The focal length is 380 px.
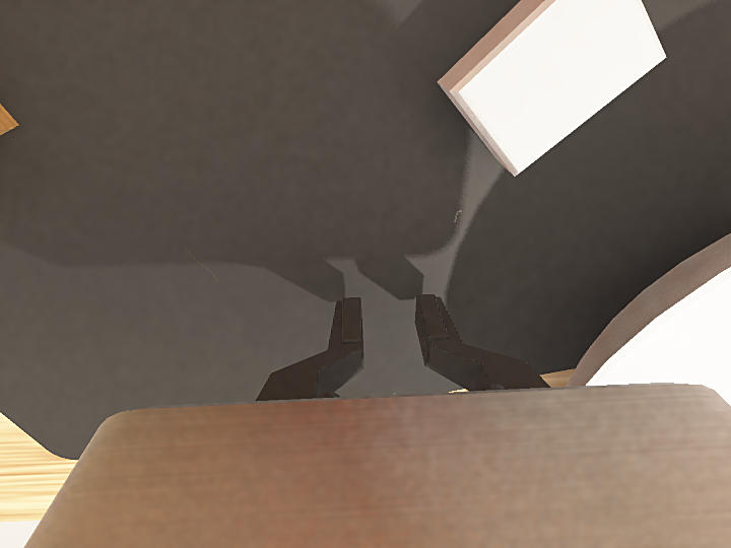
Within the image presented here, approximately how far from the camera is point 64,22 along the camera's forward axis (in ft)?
0.30

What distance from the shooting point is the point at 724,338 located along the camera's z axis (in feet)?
0.49

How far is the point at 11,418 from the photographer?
16.9cm

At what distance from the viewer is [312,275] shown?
13.2cm

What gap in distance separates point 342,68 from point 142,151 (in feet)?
0.20

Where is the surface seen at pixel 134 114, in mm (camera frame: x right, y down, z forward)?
(-61, -42, 102)

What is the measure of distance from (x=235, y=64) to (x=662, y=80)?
0.11 meters

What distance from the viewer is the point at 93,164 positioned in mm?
109

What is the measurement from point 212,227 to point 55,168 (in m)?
0.04

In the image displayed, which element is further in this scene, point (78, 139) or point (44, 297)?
point (44, 297)

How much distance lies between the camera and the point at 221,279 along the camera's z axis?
0.13 meters

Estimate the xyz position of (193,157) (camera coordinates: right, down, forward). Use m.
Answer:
(-0.049, -0.033, 0.109)

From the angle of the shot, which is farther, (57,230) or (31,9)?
(57,230)

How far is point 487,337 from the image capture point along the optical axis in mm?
150

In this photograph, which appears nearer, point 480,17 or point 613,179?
point 480,17

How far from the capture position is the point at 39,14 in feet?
0.29

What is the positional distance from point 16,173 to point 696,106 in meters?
0.19
